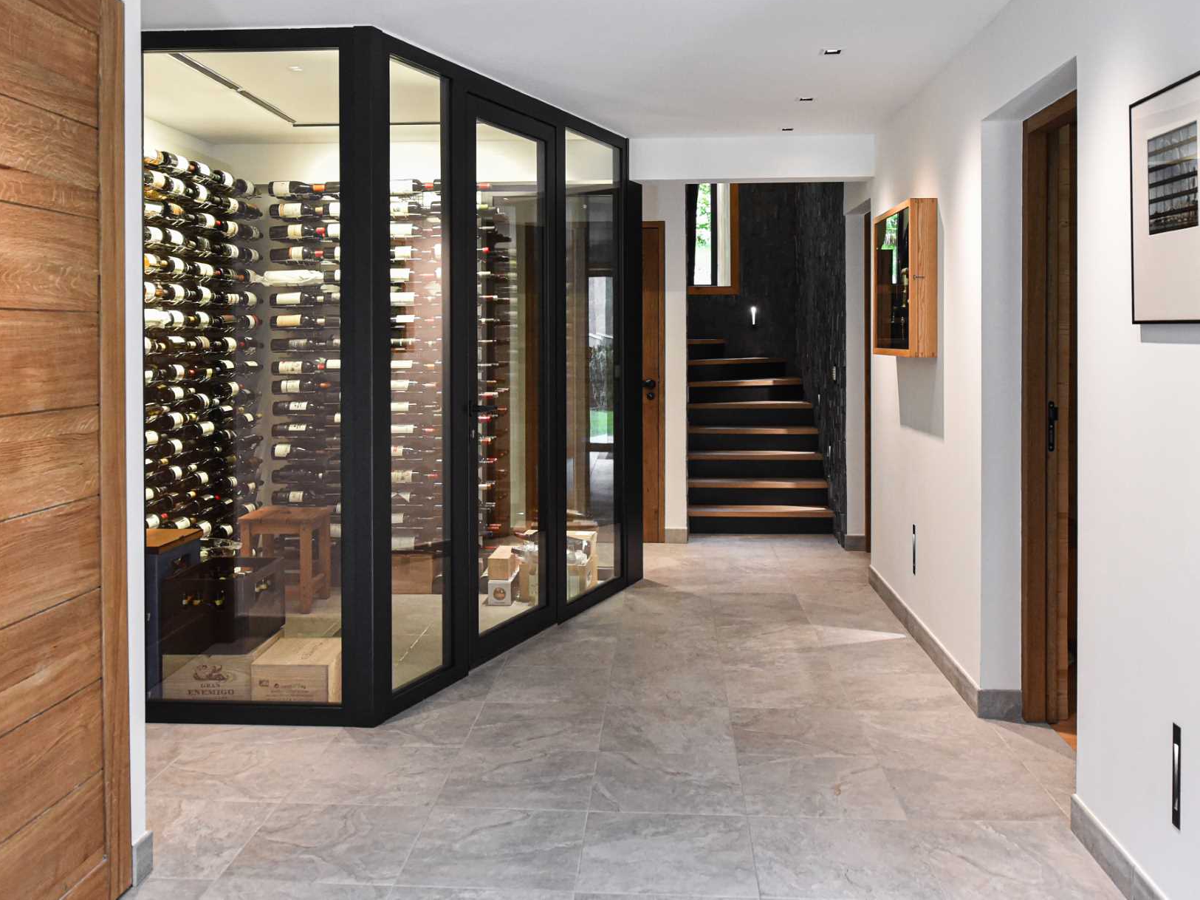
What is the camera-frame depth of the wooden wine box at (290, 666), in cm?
391.0
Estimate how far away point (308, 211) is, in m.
3.785
